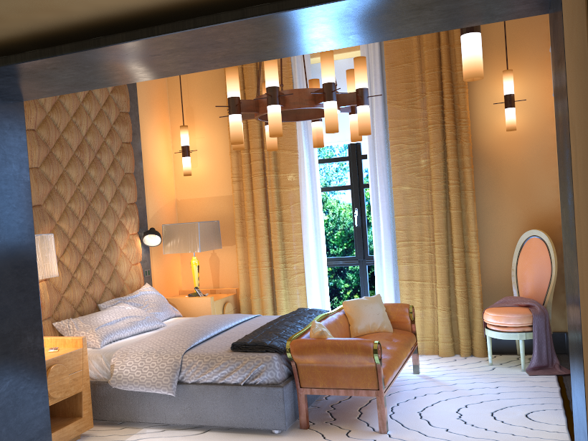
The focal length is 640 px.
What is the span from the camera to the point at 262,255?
650cm

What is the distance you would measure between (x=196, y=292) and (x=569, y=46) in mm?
5151

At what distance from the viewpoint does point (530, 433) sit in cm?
388

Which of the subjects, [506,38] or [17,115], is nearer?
[17,115]

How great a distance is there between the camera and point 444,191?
5913 mm

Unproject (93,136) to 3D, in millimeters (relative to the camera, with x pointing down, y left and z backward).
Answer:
(-739, 1767, -5567)

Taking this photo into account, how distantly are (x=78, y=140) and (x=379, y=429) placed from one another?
133 inches

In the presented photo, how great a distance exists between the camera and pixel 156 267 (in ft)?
21.6

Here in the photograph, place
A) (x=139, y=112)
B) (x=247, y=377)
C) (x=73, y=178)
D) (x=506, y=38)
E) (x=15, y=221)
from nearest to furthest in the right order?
1. (x=15, y=221)
2. (x=247, y=377)
3. (x=73, y=178)
4. (x=506, y=38)
5. (x=139, y=112)

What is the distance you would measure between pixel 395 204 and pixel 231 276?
1.96 m

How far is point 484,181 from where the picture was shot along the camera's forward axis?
19.7ft

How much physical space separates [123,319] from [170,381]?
110cm

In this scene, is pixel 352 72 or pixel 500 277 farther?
pixel 500 277

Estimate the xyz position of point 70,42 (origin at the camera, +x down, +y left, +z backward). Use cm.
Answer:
(-72, 90, -255)

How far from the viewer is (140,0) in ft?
7.03

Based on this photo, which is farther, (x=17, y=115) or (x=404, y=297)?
(x=404, y=297)

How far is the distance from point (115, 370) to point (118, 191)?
2.05 metres

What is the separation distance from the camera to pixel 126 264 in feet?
19.4

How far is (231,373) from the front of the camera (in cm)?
420

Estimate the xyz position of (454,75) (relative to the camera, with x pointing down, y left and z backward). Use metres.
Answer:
(-1.33, -1.47, -5.91)

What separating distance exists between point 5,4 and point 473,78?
6.39 ft

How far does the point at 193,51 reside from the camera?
2.50 metres

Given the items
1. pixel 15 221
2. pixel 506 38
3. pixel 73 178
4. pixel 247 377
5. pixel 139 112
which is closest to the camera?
pixel 15 221
